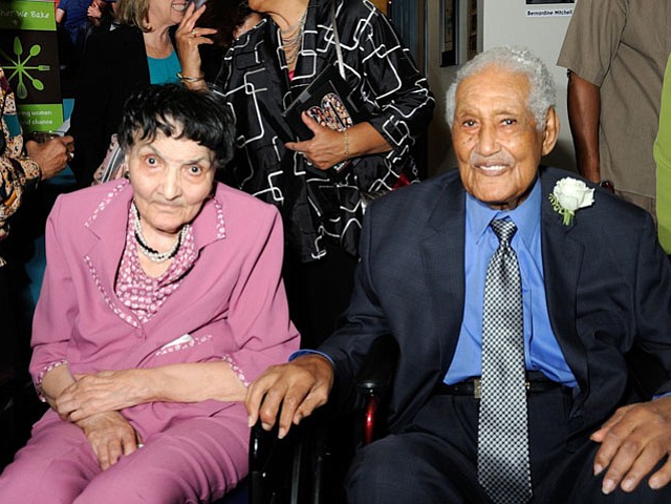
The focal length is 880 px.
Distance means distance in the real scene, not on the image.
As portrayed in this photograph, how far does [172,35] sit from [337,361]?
164 cm

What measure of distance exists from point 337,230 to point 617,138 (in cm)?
112

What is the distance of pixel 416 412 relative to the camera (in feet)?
7.24

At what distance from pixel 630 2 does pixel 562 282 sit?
144 cm

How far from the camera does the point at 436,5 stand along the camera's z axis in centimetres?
518

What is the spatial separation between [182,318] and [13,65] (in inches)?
68.0

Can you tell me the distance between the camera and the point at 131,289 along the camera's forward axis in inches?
87.5

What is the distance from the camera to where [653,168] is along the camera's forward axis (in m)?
3.13

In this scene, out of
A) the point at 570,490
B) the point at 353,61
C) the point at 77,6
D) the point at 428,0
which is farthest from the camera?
the point at 428,0

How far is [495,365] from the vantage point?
208 cm

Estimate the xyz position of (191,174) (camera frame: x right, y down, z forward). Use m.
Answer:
(-0.36, -0.19, 2.20)

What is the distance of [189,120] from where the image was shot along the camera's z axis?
2.17 metres

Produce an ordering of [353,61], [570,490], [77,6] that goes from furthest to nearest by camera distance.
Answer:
[77,6] → [353,61] → [570,490]

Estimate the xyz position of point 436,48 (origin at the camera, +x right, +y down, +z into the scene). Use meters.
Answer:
(0.59, -1.19, 5.19)

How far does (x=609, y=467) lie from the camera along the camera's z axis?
181 cm

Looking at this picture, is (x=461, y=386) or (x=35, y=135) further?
(x=35, y=135)

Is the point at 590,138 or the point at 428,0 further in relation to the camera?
the point at 428,0

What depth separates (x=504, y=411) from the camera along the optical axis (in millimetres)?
2055

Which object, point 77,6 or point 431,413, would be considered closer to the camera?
point 431,413

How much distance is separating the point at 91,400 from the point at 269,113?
113cm

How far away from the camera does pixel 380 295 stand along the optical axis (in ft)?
7.25

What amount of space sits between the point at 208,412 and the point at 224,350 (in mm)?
178

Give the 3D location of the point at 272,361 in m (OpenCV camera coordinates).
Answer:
(-0.16, 0.27, 2.21)
